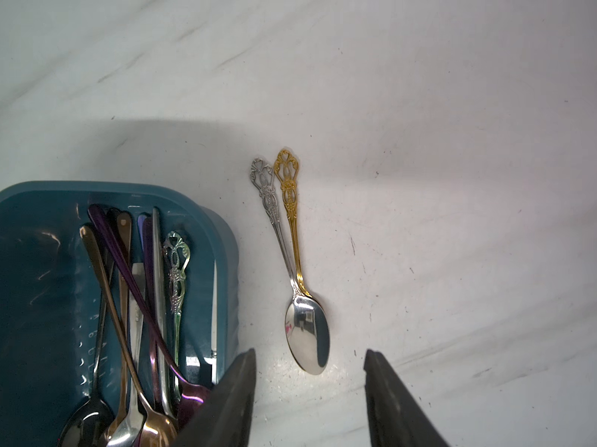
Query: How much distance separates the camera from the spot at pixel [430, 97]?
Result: 19.7 centimetres
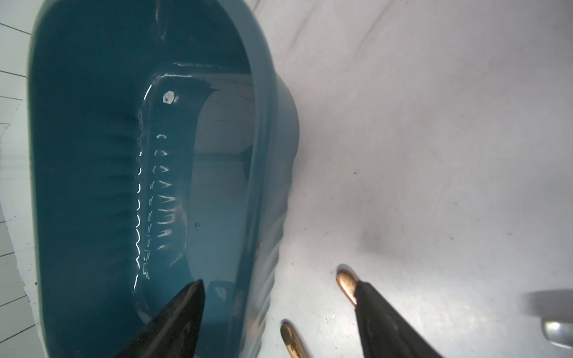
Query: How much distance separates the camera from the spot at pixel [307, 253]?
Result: 12.7 centimetres
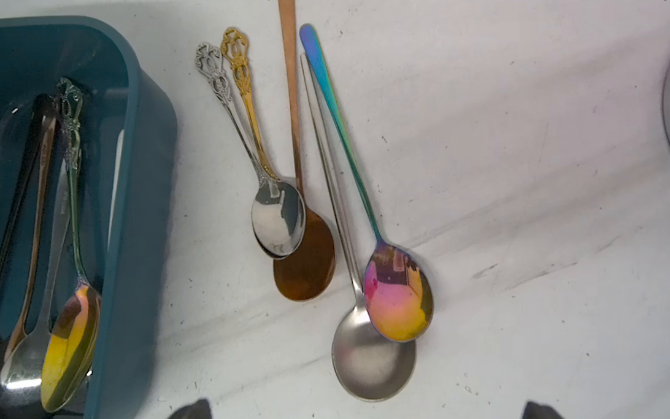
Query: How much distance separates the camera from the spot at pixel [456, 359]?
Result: 24.1 centimetres
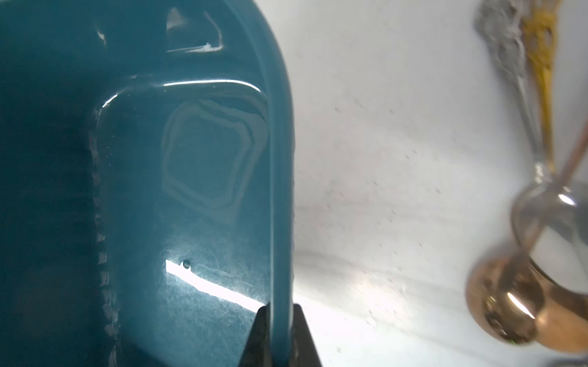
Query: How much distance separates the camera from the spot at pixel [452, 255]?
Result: 17.2 centimetres
